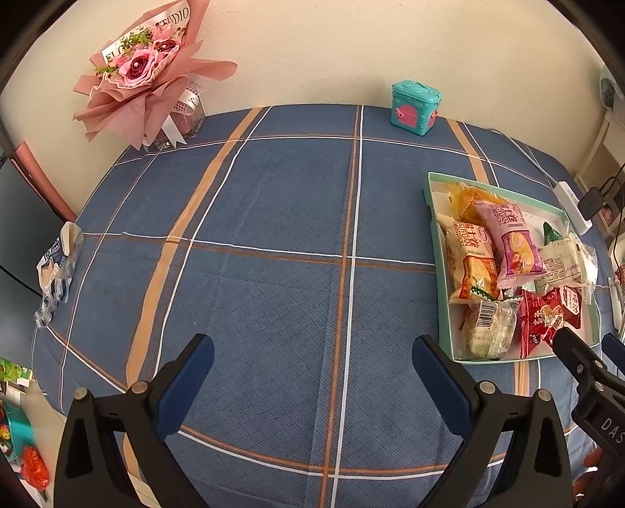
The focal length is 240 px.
Q1. Tell me the distance between the camera and the point at (436, 264). A rough figure will do.
A1. approx. 226 mm

Q2. What is the true 3D distance from the point at (231, 373) to the point at (281, 333)? A rough figure will do.
A2. approx. 62 mm

Q3. What's the difference between how far the point at (250, 78) is and how far the point at (281, 333) is from the camera? A rough figure will do.
A3. approx. 167 mm

Q4. Depth check: which is nearer the camera, the point at (385, 88) or the point at (181, 440)?
A4. the point at (181, 440)

Q5. From this vantage point, how far off is the point at (127, 245)? A rough figure will do.
A5. approx. 289 mm

Q6. What is the distance between the camera and the point at (231, 373)? A rough figure will do.
A6. approx. 201 mm

